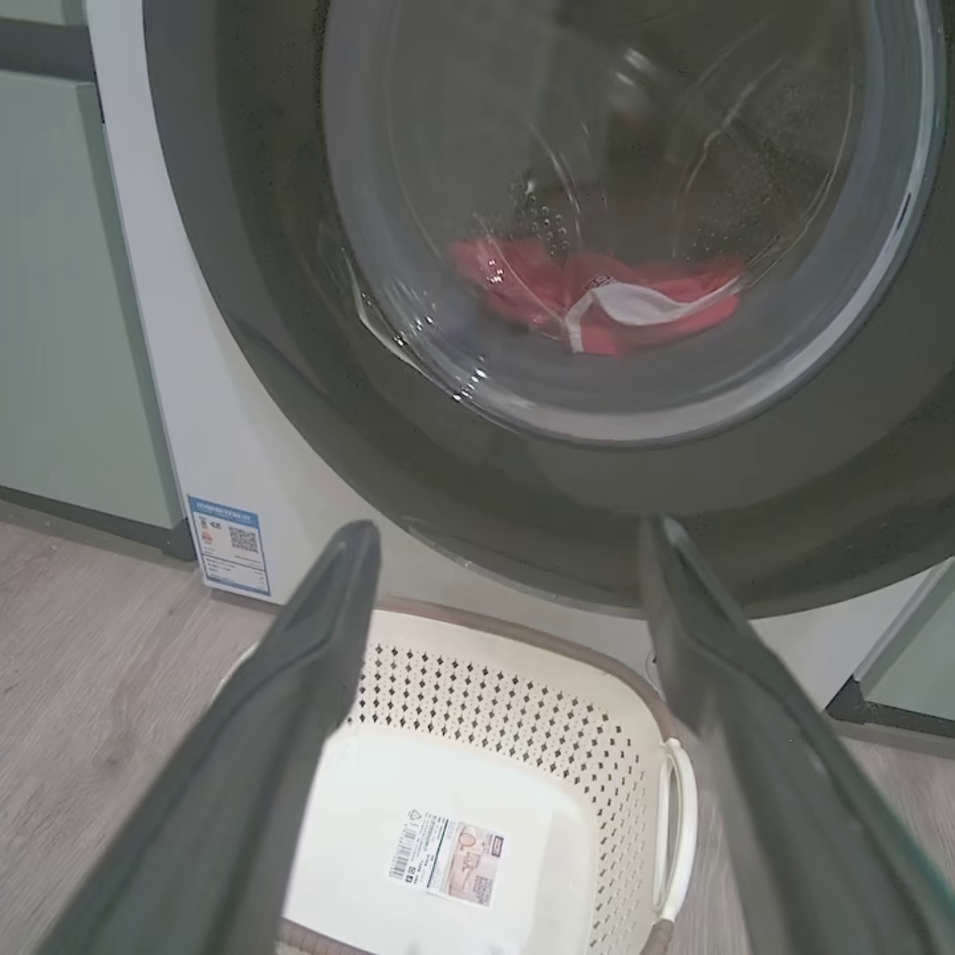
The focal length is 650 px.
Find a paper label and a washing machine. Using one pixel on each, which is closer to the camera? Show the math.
Paper label: pixel (450, 853), depth: about 53.1 cm
Washing machine: pixel (750, 267), depth: about 42.2 cm
Comparison: 42.2 < 53.1
Answer: washing machine
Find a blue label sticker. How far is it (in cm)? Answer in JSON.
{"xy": [226, 525], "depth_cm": 61.1}
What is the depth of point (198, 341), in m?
0.489
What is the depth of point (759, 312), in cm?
41.6
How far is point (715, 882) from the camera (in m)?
0.546
